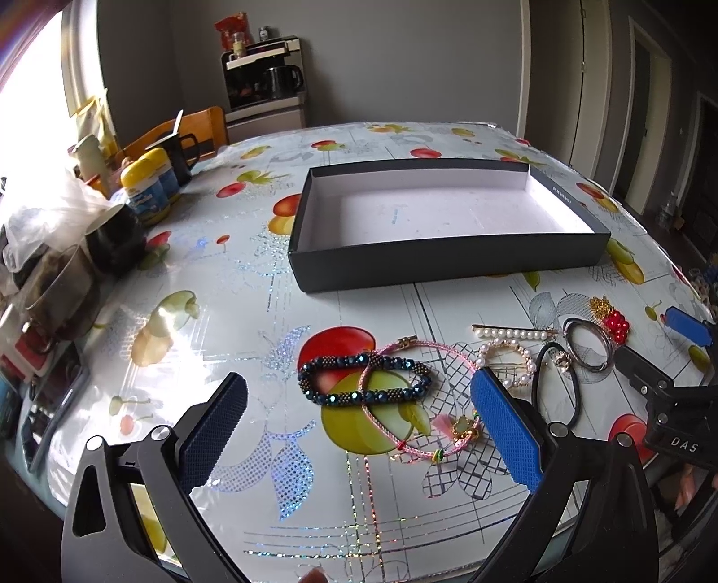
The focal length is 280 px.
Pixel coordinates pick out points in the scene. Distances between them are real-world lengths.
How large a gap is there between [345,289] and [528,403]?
15.6 cm

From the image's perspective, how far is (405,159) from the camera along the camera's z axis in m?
0.294

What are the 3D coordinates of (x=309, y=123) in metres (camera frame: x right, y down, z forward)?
(-0.267, -0.930, 1.254)

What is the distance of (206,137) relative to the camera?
0.617 m

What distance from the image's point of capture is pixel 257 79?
3.200ft

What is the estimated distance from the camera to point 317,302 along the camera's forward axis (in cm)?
20.4

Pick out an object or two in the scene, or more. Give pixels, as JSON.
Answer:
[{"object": "pink cord bracelet", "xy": [422, 399]}]

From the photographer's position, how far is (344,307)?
0.198 metres

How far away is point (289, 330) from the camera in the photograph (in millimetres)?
188

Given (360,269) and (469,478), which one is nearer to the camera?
(469,478)

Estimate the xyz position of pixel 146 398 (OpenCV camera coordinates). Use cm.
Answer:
(-15.8, 7.6, 14.9)

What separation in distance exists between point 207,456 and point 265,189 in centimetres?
37.3

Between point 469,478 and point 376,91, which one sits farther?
point 376,91

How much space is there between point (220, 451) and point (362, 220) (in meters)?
0.241

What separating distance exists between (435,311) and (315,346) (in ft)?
0.283

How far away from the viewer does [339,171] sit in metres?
0.298

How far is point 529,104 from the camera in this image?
53.82 inches

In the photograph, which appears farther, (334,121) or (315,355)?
(334,121)
